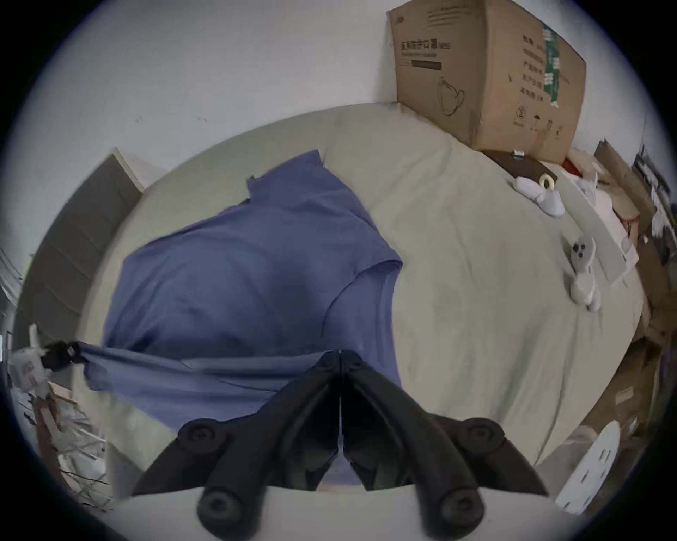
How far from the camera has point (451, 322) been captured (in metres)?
0.19

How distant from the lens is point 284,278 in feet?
0.79

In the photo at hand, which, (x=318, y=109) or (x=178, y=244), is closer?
(x=178, y=244)

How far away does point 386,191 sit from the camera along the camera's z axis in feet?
1.02

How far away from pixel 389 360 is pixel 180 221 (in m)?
0.53

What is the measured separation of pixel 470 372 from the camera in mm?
157

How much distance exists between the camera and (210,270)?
268 mm

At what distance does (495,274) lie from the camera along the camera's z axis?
0.21m

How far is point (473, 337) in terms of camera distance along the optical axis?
0.18m

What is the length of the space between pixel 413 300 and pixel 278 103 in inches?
38.57

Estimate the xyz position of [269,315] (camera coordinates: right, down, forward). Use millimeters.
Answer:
(-79, 51, 218)

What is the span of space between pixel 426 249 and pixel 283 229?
204mm

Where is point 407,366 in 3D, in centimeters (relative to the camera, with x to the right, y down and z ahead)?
(6.8, 9.3, 17.4)

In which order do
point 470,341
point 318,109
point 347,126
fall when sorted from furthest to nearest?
point 318,109, point 347,126, point 470,341

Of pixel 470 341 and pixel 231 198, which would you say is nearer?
pixel 470 341

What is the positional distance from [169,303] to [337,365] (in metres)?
0.32

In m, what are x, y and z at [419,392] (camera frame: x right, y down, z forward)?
(0.077, 0.116, 0.158)

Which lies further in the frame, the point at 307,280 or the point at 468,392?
the point at 307,280

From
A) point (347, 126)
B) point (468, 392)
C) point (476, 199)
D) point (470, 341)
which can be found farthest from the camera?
point (347, 126)

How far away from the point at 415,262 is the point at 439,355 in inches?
4.46

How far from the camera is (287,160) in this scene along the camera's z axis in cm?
42.2

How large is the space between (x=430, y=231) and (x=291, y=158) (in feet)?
1.23

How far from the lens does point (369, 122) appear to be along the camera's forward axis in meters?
0.52
